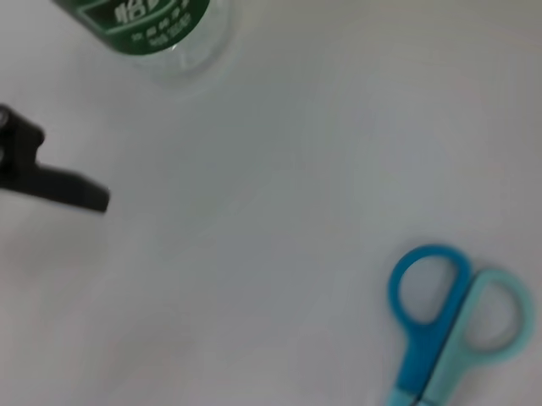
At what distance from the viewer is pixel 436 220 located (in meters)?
0.20

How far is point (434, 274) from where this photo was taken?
0.655ft

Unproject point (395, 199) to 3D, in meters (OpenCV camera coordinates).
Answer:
(0.048, -0.002, 0.207)

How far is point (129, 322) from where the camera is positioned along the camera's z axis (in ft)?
0.74

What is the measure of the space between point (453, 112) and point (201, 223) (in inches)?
4.50

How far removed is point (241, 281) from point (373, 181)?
69 millimetres

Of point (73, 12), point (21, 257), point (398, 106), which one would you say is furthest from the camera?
point (21, 257)

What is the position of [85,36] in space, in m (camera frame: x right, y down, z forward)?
(-0.093, -0.081, 0.251)

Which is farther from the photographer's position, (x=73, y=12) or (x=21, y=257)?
(x=21, y=257)

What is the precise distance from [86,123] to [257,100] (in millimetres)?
84

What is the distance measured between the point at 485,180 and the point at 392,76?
0.06 metres

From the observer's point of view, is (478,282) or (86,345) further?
(86,345)

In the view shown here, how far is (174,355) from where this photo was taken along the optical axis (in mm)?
220

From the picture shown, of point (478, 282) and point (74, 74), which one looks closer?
point (478, 282)

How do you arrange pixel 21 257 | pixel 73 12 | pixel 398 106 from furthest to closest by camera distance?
1. pixel 21 257
2. pixel 398 106
3. pixel 73 12

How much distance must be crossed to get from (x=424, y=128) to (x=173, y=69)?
0.11m

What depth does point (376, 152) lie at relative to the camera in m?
0.21

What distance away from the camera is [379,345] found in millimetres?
201

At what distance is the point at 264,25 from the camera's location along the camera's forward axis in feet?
0.75

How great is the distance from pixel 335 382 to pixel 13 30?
0.758 feet

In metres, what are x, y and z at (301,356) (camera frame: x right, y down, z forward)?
(0.010, 0.062, 0.207)

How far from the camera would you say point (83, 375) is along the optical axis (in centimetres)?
22.8

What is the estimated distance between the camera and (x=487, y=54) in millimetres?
205
